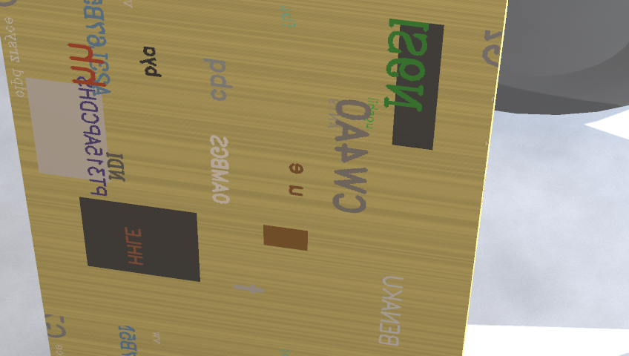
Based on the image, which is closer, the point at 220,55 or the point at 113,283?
the point at 220,55

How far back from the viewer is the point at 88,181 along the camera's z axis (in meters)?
0.593

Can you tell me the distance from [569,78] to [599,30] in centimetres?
5.7

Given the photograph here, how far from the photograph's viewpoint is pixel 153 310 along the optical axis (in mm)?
639

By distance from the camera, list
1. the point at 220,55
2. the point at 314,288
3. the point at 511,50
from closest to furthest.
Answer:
the point at 220,55, the point at 314,288, the point at 511,50

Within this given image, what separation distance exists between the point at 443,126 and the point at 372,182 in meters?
0.041

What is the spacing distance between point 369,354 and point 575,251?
0.181 metres

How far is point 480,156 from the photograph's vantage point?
0.548m

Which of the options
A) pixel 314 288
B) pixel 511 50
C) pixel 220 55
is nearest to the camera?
pixel 220 55

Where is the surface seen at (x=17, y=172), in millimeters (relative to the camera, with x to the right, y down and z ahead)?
(-163, -3, 809)

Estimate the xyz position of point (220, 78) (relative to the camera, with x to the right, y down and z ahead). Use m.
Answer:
(-0.035, -0.037, 0.545)

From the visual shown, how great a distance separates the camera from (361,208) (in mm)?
576

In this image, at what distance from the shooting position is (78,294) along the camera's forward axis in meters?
0.641

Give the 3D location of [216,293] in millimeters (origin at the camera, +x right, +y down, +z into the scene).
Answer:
(-41, 49, 624)

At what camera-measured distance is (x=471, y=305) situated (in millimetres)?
741

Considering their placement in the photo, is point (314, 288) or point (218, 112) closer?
point (218, 112)

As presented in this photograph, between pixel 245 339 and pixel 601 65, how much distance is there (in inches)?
13.41

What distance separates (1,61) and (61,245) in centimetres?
28.9

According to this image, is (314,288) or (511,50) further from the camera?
(511,50)

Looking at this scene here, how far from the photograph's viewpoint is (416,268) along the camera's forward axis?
1.945ft

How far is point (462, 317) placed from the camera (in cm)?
60.7

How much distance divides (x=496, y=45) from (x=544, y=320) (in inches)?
10.04

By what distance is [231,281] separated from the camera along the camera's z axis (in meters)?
0.618
